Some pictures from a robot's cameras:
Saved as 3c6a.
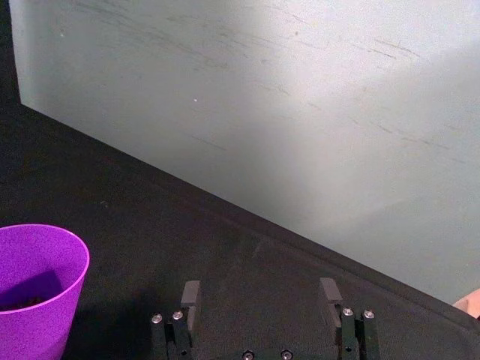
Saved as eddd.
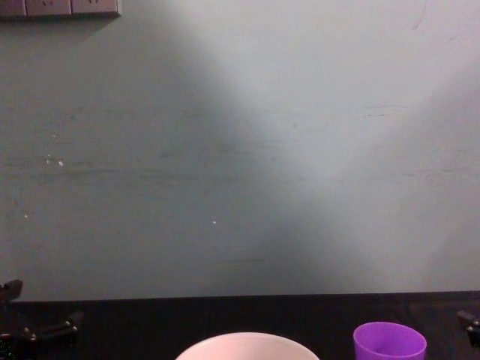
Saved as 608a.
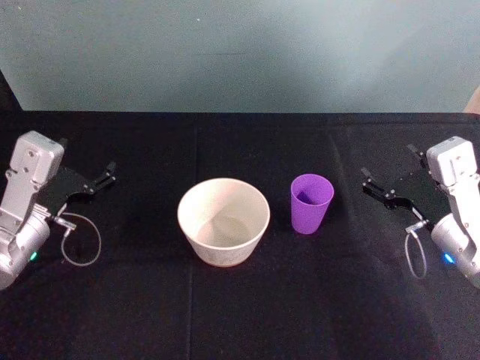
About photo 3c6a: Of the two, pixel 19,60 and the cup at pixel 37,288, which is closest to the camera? cup at pixel 37,288
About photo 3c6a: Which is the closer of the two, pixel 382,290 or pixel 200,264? pixel 200,264
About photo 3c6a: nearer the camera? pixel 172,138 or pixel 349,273 pixel 349,273
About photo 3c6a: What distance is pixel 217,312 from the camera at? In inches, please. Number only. 11.0
